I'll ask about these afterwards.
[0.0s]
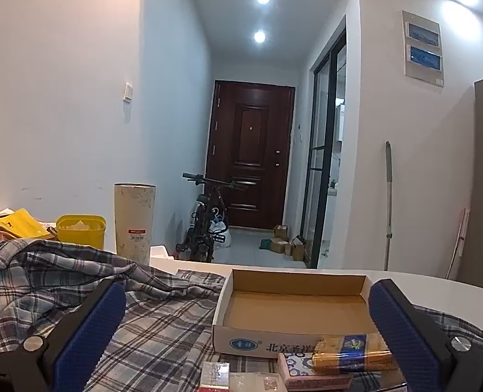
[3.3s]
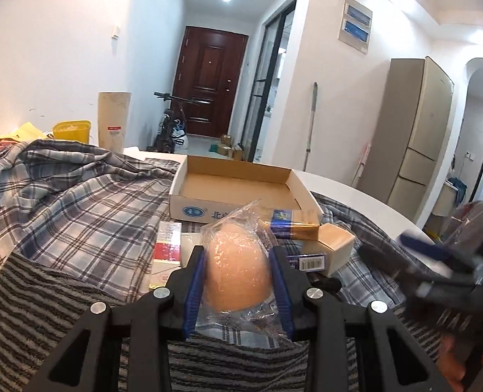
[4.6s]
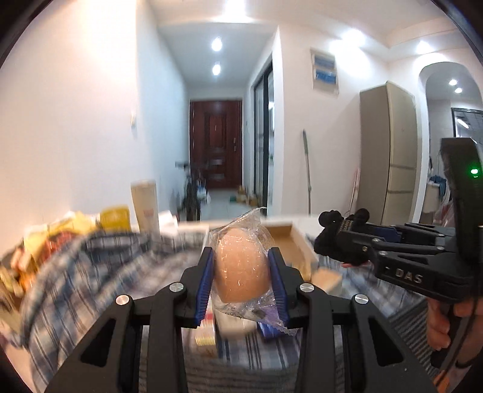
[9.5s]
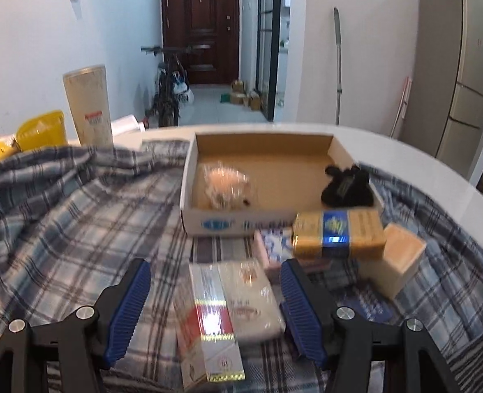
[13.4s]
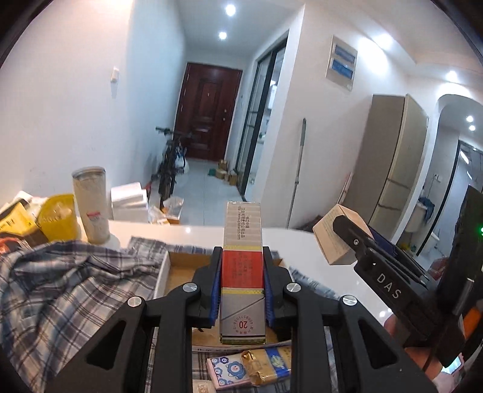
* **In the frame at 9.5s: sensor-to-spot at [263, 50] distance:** 2567 millimetres
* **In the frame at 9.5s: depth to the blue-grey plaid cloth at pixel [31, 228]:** 246 millimetres
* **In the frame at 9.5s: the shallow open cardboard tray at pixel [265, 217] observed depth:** 262 millimetres
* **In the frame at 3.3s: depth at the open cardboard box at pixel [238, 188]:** 440 millimetres
